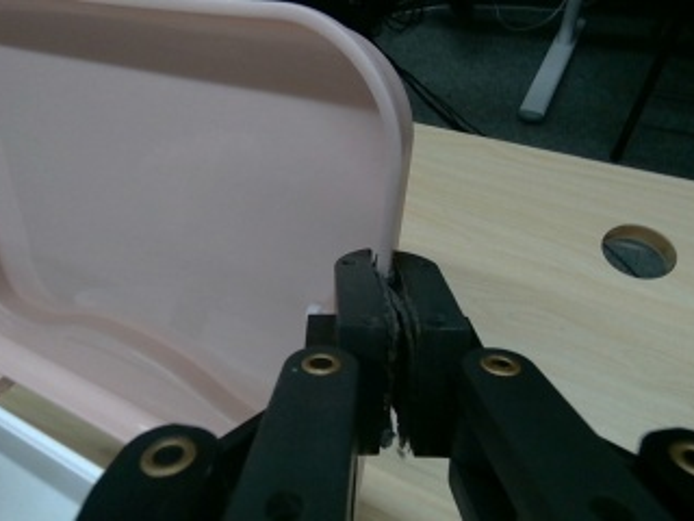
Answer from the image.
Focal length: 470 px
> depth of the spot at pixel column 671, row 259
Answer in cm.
I'd estimate 34.8 cm.
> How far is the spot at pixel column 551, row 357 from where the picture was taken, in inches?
About 12.3 in from the camera.
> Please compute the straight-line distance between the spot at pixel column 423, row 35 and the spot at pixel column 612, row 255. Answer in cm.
The distance is about 152.0 cm.
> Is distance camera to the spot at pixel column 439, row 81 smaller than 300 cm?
yes
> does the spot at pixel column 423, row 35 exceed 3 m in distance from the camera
no
